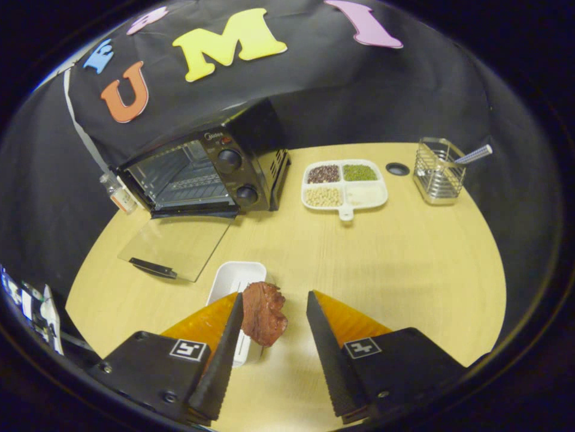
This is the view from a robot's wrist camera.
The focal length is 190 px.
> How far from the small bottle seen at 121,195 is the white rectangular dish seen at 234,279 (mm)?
594 mm or so.
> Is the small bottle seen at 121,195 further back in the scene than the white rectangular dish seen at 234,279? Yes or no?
yes
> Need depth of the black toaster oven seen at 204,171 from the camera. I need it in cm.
Roughly 46.6 cm.
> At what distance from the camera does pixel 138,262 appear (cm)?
It's about 26.4 cm away.
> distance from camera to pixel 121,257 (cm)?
I'd estimate 35.8 cm.
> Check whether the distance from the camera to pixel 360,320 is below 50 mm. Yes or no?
no
